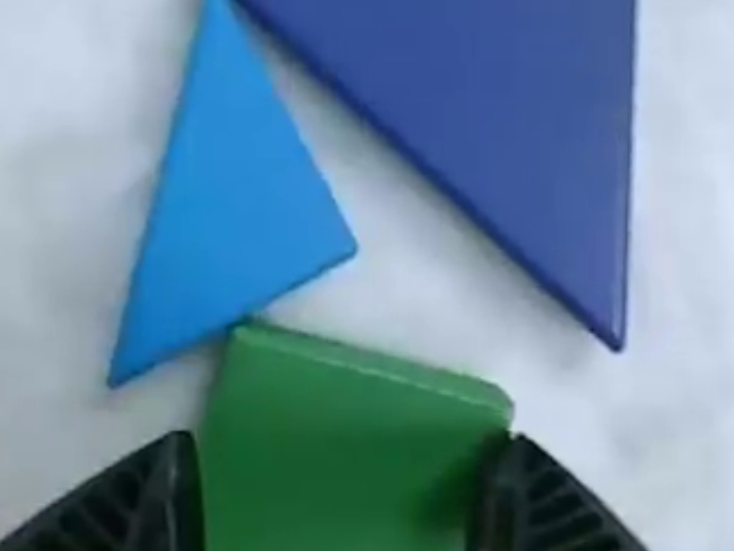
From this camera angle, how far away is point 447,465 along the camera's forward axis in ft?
0.406

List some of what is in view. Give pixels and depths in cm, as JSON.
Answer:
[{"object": "dark blue triangle", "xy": [490, 73], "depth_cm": 11.7}, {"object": "light blue triangle", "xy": [229, 200], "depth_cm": 12.0}, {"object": "green square", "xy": [331, 545], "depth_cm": 12.6}]

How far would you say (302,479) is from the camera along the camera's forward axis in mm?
124

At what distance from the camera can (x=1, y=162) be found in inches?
4.91

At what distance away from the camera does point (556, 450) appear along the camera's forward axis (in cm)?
13.1

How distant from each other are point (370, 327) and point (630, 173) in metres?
0.035

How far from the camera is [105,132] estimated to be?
12.5 centimetres

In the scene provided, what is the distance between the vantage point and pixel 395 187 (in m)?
0.126

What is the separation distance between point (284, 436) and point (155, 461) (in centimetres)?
1.6

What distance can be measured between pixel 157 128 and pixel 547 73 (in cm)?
4.6

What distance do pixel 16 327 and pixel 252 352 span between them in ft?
0.105

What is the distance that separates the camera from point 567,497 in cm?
11.4

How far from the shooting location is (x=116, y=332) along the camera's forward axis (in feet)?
0.420

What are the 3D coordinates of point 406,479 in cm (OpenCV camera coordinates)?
(0.5, 2.5, 12.4)

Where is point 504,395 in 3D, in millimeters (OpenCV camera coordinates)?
(17, 15, 126)
